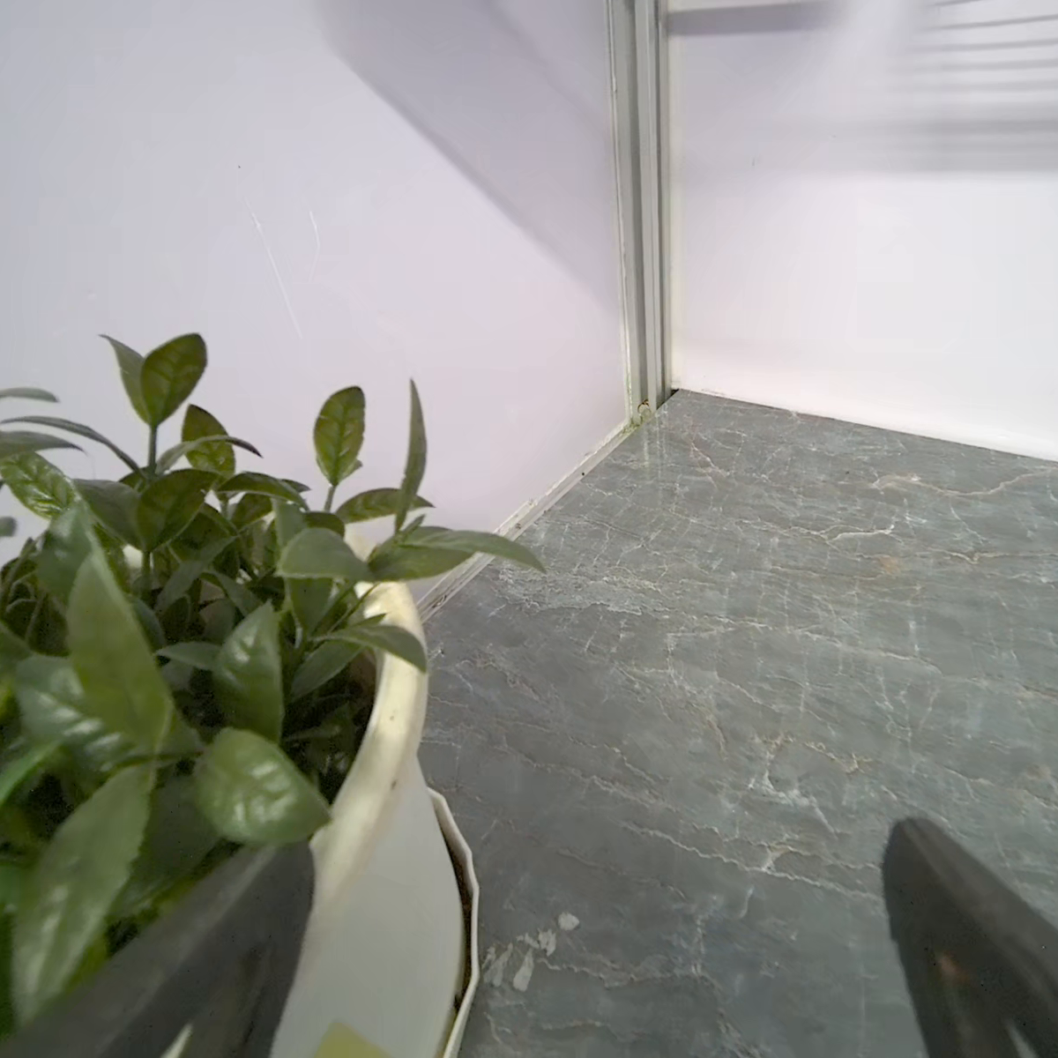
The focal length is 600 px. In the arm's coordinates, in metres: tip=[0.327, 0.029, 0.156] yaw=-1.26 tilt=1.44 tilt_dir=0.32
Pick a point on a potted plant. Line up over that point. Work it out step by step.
Potted plant: at (3, 642)
Going straight down, the gripper lands: below the image
Error right in the image ≈ -0.093 m
Error up in the image ≈ 0.022 m
Image right, in the arm's axes = (cos(yaw), sin(yaw)) = (cos(-1.26), sin(-1.26)) = (0.306, -0.952)
Image up, in the arm's axes = (-sin(yaw), cos(yaw)) = (0.952, 0.306)
Move = error right · image right + error up · image up = -0.093 · (0.306, -0.952) + 0.022 · (0.952, 0.306) = (-0.008, 0.095) m
Goal = tip + move = (0.327, 0.029) + (-0.008, 0.095) = (0.319, 0.124) m
Length of the move = √((-0.008)² + 0.095²) = 0.095 m
Lined up to begin with (within 0.02 m)? 0.095 ≥ 0.02, so no
